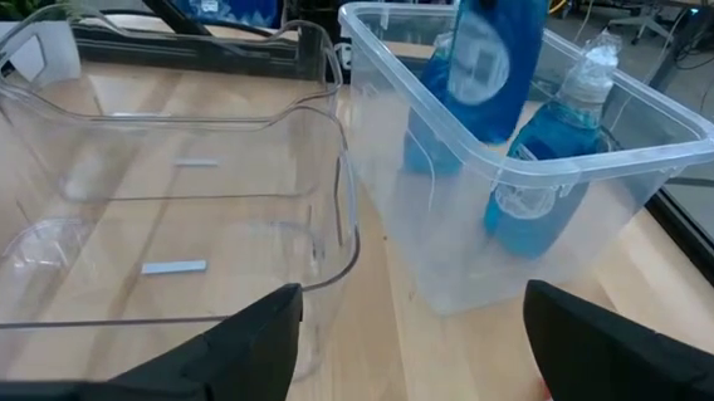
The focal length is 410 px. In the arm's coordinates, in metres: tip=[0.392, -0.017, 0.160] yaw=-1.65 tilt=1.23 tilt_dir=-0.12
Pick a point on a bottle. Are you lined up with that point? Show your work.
Bottle: pixel (487, 63)
Going straight down, the gripper lands: below the image
Offset right in the image: about 0.078 m
Offset up in the image: about 0.241 m
Image right, in the arm's axes = (cos(yaw), sin(yaw)) = (cos(-1.65), sin(-1.65)) = (-0.079, -0.997)
Image up, in the arm's axes = (-sin(yaw), cos(yaw)) = (0.997, -0.079)
Move = offset right * image right + offset up * image up = 0.078 * (-0.079, -0.997) + 0.241 * (0.997, -0.079) = (0.234, -0.097) m
Goal = tip + move = (0.392, -0.017) + (0.234, -0.097) = (0.626, -0.114) m
Length of the move = sqrt(0.234^2 + (-0.097)^2) = 0.253 m
Lined up (within 0.02 m)? 0.253 >= 0.02, so no
